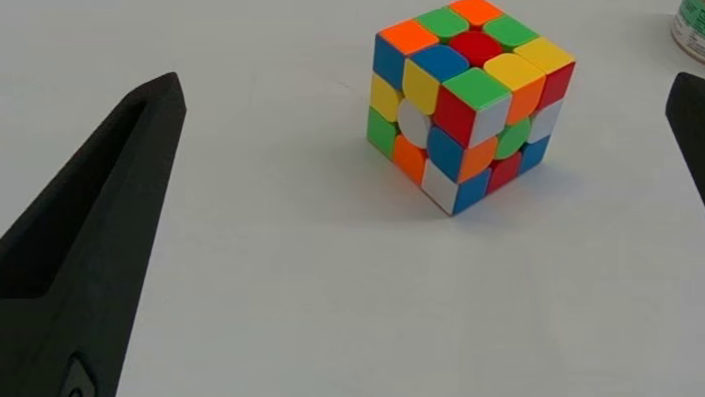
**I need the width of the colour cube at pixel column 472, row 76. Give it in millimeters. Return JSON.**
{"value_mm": 87}

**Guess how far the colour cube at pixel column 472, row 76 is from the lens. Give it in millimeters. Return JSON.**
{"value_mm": 237}

